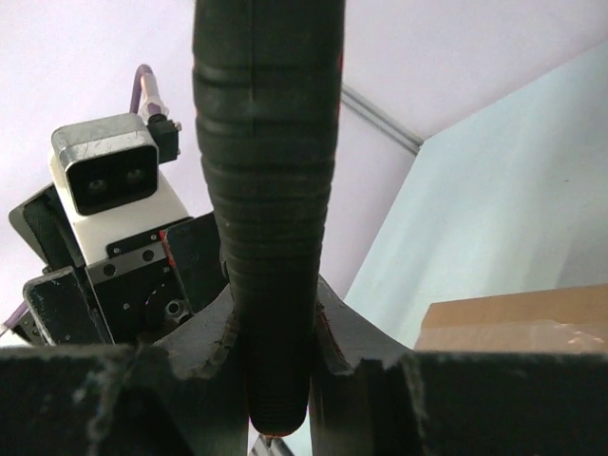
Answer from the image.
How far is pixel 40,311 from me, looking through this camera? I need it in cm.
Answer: 16.5 cm
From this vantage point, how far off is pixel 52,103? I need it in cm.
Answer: 75.9 cm
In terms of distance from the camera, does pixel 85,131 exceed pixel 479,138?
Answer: no
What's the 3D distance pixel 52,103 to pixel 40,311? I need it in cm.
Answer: 75.6 cm
